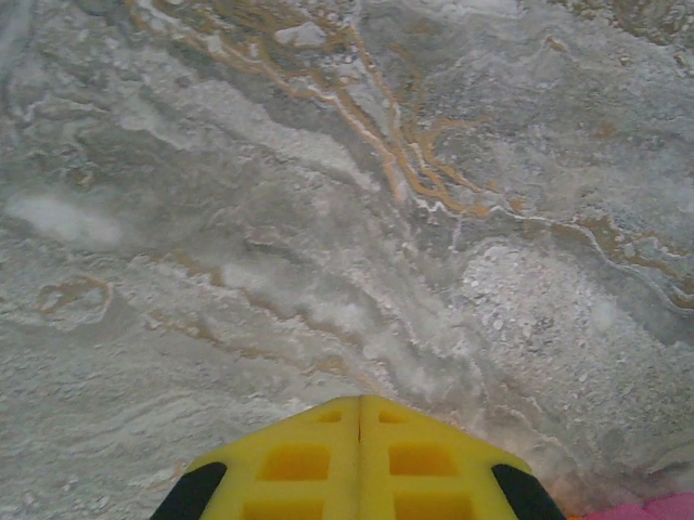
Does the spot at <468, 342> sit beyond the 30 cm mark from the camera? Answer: No.
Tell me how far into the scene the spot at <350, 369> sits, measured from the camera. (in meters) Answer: 0.155 m, roughly.
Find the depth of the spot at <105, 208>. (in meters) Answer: I'd estimate 0.136 m.
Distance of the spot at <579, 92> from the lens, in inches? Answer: That's 6.5 in.
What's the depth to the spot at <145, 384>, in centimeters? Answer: Estimated at 14.2 cm.
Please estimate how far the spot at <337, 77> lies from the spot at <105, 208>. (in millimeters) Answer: About 89 mm apart.
